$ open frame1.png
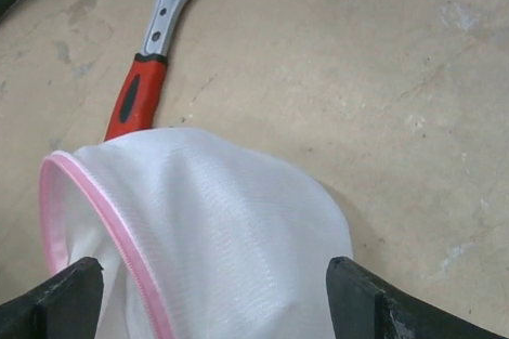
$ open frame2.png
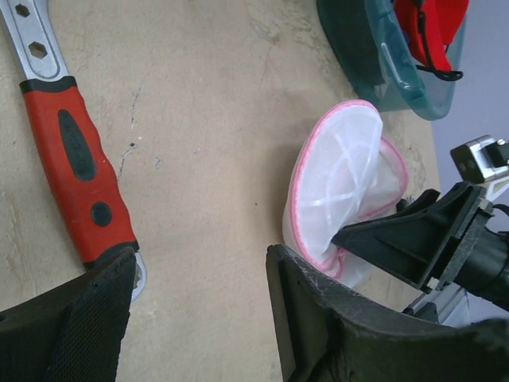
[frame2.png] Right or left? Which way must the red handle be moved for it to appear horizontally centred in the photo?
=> right
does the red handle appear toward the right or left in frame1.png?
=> left
